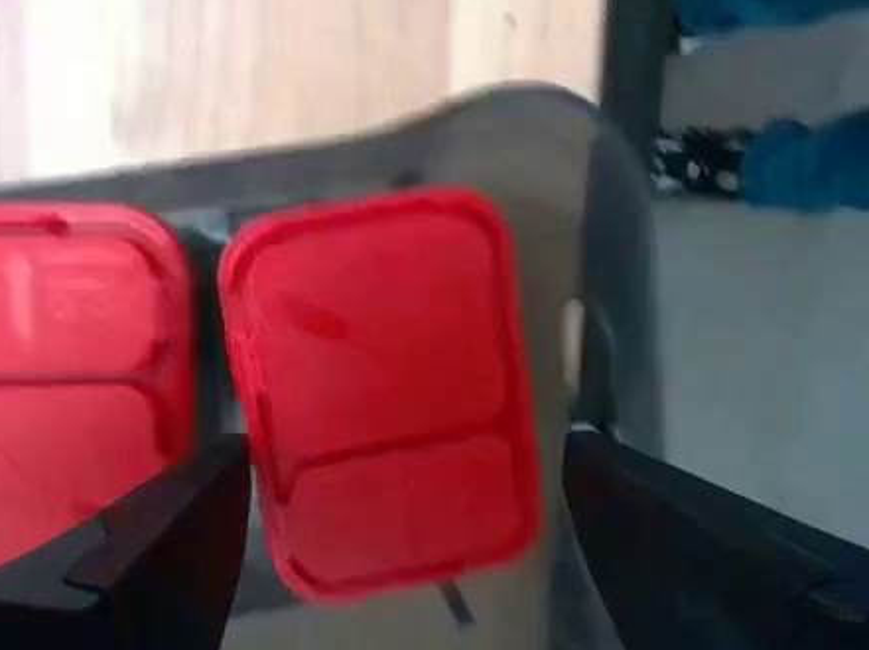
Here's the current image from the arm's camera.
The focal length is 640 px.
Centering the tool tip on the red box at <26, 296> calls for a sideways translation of 0.06m to the left.
